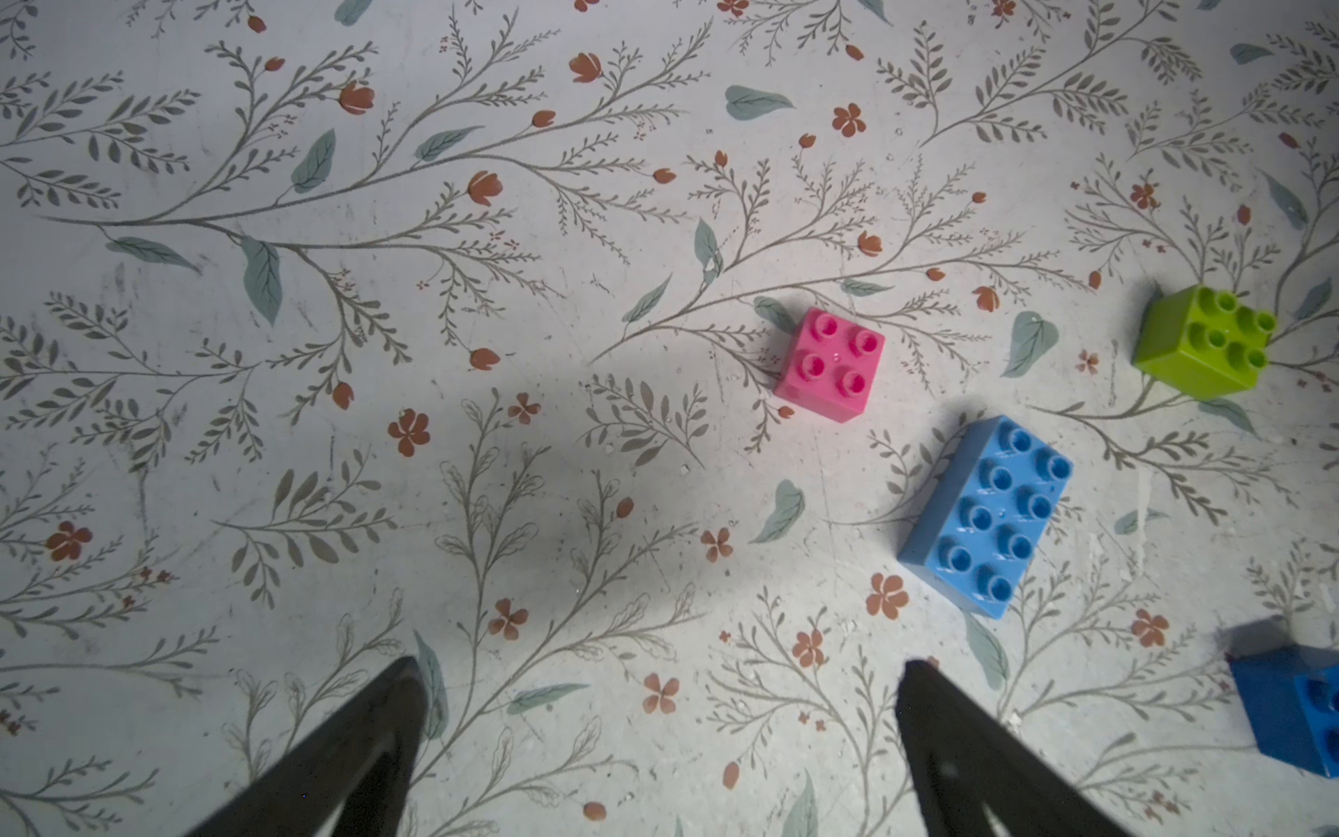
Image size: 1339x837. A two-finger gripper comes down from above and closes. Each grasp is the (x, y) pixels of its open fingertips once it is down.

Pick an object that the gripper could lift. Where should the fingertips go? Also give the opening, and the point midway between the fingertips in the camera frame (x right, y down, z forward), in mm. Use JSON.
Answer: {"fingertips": [[916, 472], [1036, 560]], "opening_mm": 54, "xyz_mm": [120, 35, 184]}

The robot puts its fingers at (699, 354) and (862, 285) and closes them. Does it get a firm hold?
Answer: No

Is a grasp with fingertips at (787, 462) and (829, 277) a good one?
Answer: Yes

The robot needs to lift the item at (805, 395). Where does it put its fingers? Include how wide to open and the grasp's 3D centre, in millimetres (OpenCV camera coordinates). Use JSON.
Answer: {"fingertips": [[760, 345], [886, 396]], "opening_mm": 55, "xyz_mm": [63, -19, 193]}

